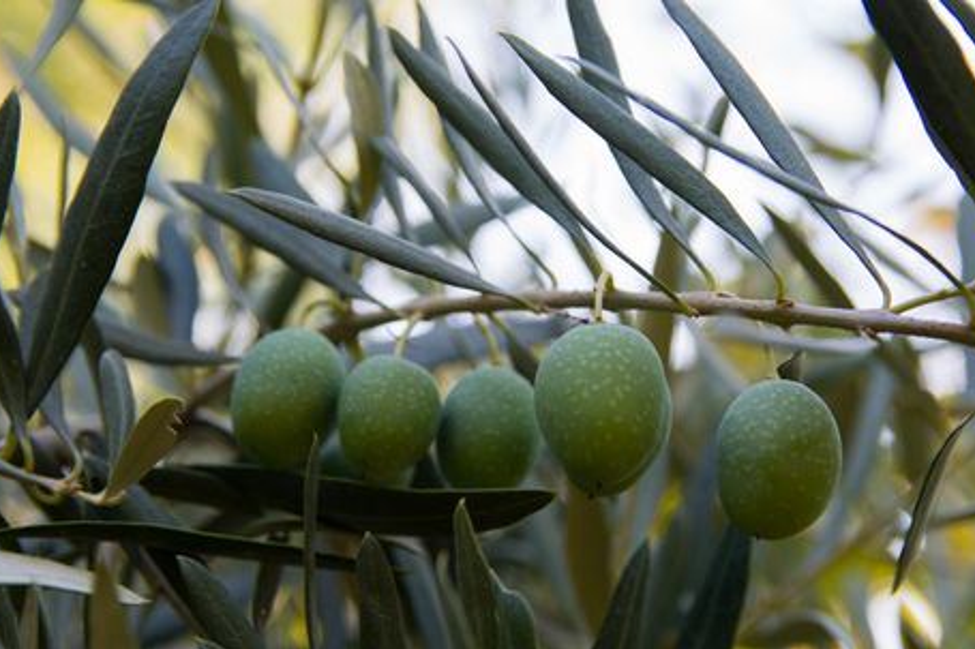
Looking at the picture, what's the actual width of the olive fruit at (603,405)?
0.019 meters.
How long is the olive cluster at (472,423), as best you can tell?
0.065 meters.
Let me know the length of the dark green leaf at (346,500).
0.061 meters.
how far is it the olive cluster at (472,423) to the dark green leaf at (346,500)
0.023 meters.
